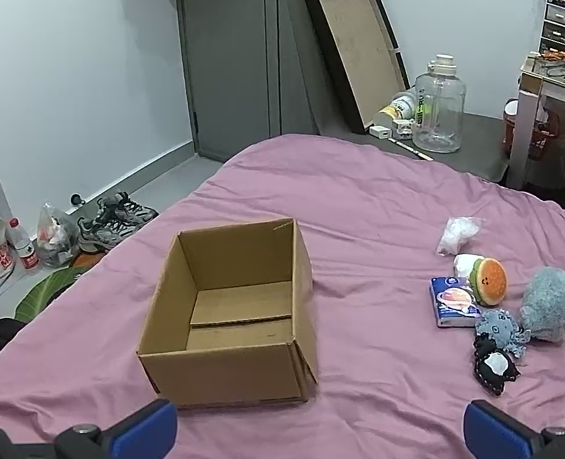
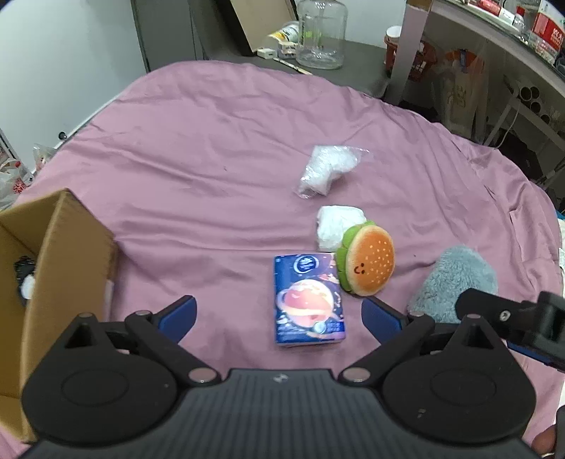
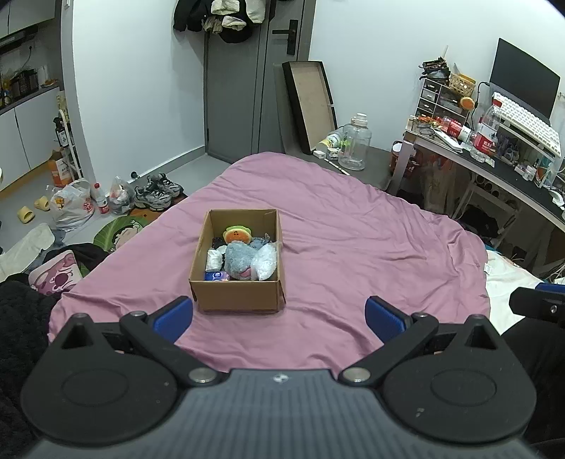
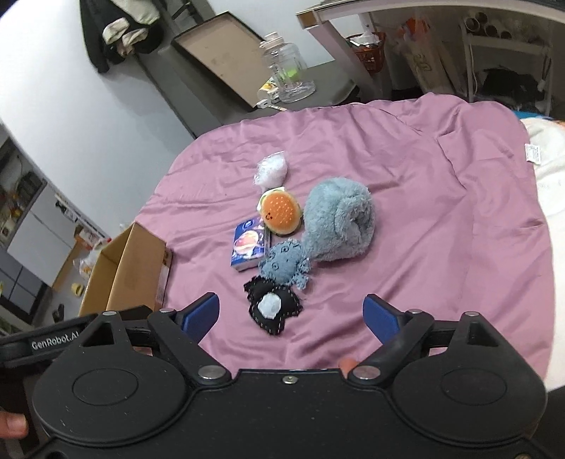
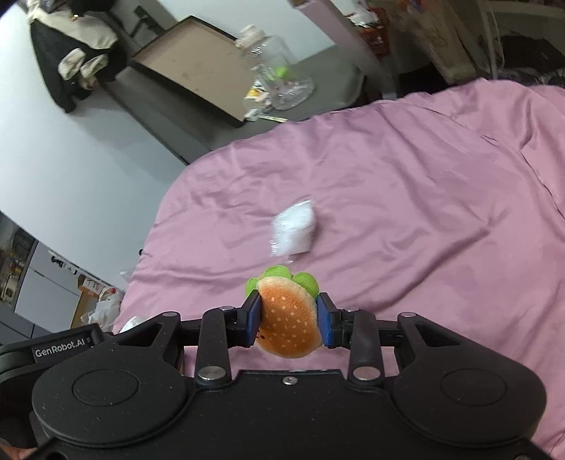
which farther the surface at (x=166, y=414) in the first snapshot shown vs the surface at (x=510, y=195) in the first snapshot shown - the surface at (x=510, y=195) in the first snapshot shown
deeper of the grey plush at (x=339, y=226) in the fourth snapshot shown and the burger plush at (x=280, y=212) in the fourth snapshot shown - the burger plush
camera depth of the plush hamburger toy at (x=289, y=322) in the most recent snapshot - 12.4 centimetres
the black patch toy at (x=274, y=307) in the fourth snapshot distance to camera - 28.2 centimetres
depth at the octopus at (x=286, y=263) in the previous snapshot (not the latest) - 30.9 centimetres
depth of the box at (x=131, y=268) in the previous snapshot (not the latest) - 35.3 centimetres
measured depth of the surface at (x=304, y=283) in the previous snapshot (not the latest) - 29.3 centimetres
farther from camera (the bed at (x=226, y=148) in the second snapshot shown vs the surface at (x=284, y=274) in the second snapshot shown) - the bed at (x=226, y=148) in the second snapshot shown
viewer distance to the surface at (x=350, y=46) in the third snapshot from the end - 100.6 centimetres
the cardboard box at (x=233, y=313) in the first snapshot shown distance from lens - 53.7 centimetres
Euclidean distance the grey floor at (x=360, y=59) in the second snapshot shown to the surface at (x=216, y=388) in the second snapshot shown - 77.0 centimetres
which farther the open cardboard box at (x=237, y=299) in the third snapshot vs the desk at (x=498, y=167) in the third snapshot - the desk
